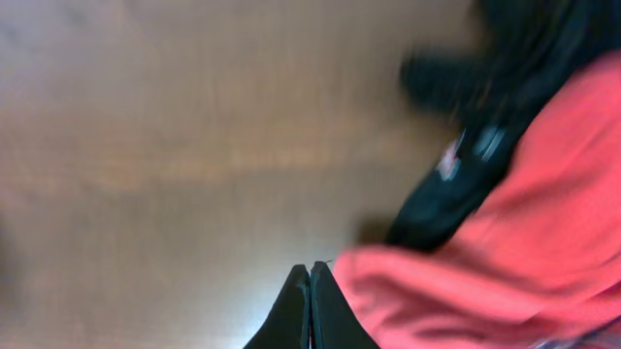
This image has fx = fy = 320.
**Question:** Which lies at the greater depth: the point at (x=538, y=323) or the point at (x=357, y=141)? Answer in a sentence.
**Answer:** That's the point at (x=357, y=141).

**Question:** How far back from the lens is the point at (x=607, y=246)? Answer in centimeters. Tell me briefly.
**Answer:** Close to 22.5 cm.

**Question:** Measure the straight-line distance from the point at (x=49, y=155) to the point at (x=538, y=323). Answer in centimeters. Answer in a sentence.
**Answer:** It's about 54.1 cm.

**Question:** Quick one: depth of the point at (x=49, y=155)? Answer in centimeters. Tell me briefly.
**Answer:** 39.5 cm, roughly.

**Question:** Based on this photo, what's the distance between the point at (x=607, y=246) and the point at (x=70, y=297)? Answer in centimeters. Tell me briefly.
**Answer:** About 50.6 cm apart.

